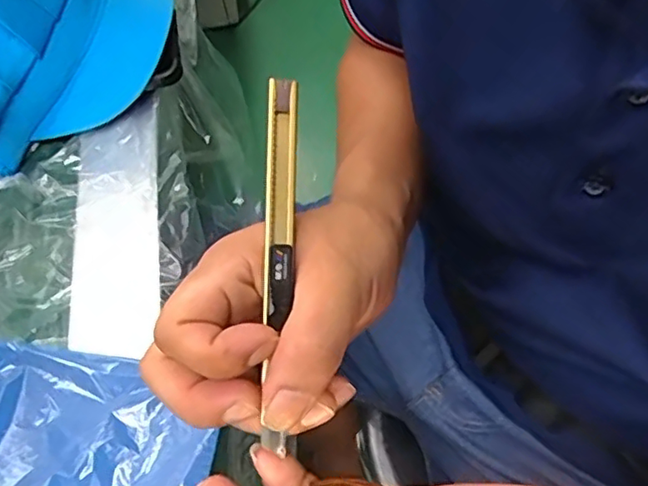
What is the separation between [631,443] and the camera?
0.956 ft

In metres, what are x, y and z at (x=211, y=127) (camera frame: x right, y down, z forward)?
(-0.083, -0.086, 0.440)

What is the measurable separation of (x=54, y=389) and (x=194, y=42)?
285 mm

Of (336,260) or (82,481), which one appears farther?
(82,481)

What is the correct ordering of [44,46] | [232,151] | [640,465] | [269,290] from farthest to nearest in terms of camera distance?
[232,151], [44,46], [640,465], [269,290]

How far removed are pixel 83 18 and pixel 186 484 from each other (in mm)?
278

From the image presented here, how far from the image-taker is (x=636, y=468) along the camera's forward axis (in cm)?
30.1

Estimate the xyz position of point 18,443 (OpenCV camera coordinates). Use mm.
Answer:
(-143, 94, 277)

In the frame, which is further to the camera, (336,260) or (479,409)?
(479,409)

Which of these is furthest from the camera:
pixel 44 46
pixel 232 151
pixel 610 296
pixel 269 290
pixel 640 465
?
pixel 232 151

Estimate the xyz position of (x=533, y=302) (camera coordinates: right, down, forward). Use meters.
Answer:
(0.103, 0.029, 0.291)

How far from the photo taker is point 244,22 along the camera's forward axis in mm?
1375

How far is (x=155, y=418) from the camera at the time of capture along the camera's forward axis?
0.275 m

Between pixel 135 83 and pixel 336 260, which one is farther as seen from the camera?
pixel 135 83

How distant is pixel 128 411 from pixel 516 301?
19.7 cm

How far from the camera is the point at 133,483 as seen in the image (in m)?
0.263

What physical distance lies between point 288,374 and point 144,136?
224 mm

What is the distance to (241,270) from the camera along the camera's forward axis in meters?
0.220

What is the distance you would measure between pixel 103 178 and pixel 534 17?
0.844 ft

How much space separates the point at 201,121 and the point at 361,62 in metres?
0.129

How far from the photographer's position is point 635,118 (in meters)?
0.191

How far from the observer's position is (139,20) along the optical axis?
385 millimetres

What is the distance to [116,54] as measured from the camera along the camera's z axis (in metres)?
0.374
